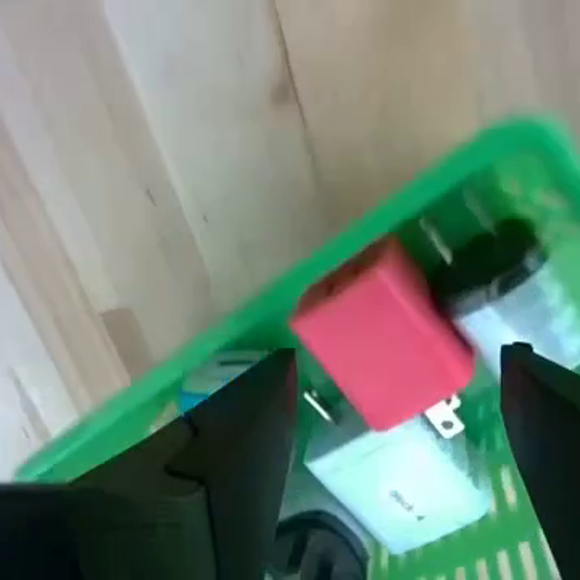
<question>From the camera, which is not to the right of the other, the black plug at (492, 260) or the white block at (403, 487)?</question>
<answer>the white block</answer>
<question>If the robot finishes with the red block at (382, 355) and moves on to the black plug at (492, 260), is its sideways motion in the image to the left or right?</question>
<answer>right</answer>
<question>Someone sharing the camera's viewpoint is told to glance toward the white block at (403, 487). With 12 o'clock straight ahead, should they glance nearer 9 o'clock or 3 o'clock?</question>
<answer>3 o'clock</answer>
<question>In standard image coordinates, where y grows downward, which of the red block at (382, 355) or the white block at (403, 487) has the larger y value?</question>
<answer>the white block</answer>
